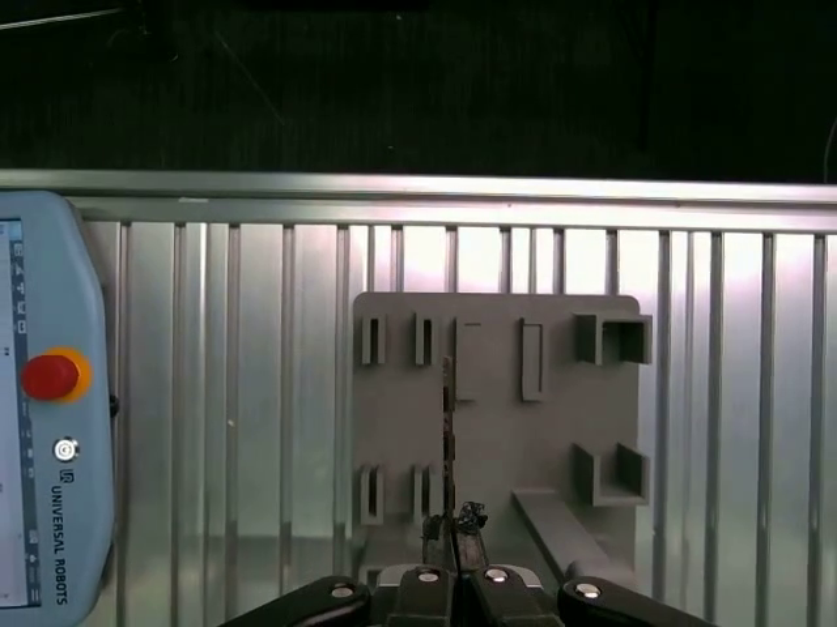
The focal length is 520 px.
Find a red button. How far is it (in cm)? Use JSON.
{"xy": [51, 376], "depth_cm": 31.9}
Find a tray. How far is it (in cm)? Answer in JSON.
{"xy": [497, 393], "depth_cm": 37.4}
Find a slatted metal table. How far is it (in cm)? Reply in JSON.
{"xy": [746, 393], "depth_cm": 38.4}
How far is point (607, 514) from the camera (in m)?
0.38
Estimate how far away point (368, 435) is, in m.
0.37
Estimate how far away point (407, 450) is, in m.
0.37
